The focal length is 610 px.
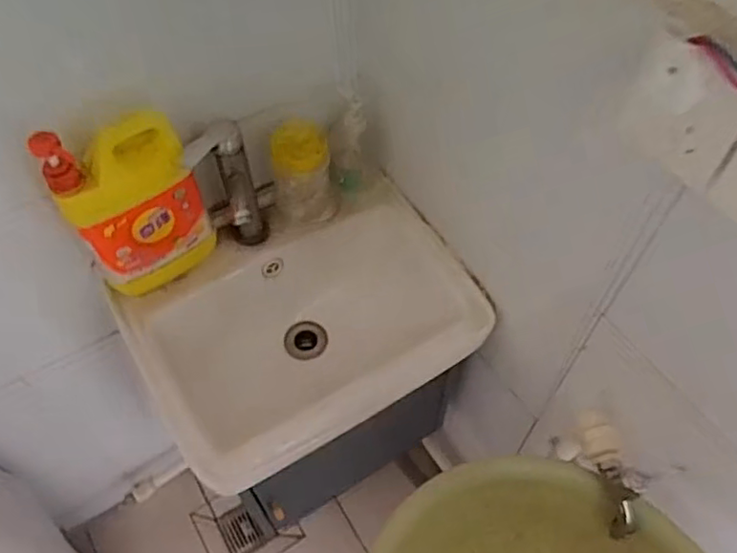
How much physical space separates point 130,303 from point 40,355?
0.392 metres

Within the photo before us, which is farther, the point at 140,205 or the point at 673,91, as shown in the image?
the point at 140,205

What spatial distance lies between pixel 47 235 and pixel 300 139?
0.583 m

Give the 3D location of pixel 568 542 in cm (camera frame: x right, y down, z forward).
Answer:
(22.6, 30.0, 68.3)

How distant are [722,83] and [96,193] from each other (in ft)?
1.926

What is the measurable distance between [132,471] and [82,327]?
324 millimetres

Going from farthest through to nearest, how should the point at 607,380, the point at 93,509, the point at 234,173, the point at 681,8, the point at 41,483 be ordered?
the point at 93,509, the point at 41,483, the point at 234,173, the point at 607,380, the point at 681,8

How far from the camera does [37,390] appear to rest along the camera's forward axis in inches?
41.64

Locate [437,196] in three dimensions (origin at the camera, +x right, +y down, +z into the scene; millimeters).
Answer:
(97, -113, 854)

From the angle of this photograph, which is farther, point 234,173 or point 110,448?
point 110,448

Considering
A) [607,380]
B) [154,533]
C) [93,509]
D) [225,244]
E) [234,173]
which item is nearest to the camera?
[607,380]

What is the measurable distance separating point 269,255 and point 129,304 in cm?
20.2

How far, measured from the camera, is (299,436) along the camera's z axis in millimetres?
755

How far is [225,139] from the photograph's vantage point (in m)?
0.725

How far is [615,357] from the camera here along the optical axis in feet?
2.071

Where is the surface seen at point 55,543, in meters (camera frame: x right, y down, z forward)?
(-0.545, 0.467, 1.063)

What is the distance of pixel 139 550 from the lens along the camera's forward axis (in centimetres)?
131.9

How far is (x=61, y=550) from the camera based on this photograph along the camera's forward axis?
3.511ft

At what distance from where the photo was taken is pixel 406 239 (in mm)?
846

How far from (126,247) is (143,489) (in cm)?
77.0

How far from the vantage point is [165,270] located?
800mm

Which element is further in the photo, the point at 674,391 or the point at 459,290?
the point at 459,290

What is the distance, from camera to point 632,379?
0.622 meters
